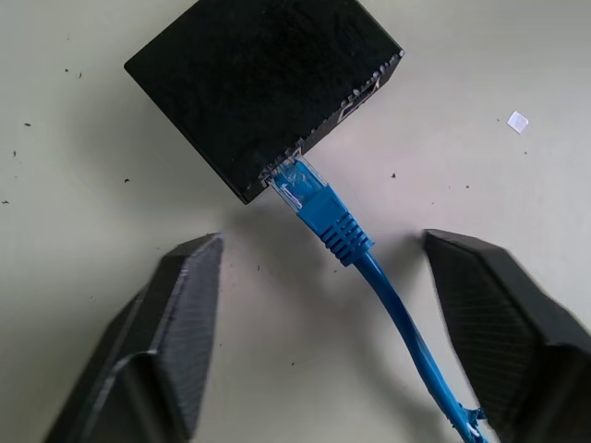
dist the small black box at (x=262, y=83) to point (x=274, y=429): 4 inches
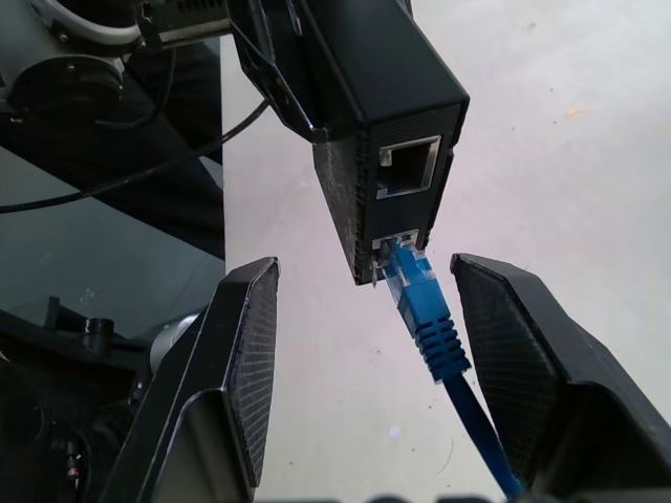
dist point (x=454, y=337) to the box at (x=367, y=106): 2 inches
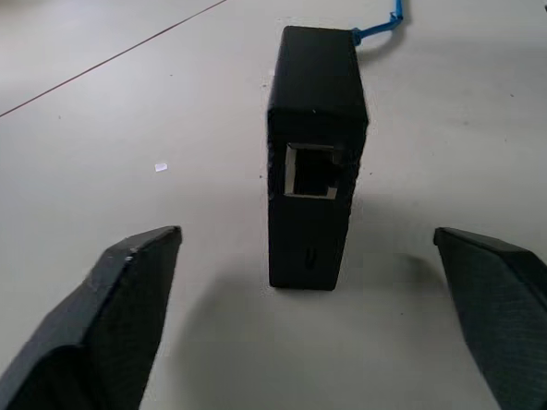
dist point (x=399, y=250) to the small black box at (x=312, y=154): 2 inches
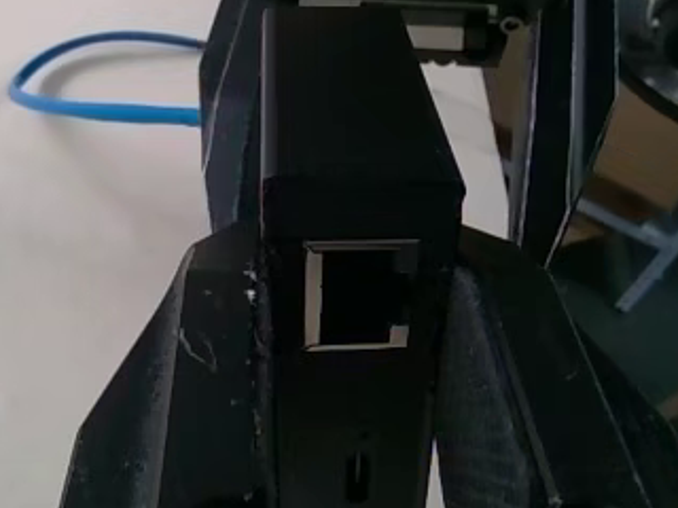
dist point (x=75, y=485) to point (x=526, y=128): 4 inches
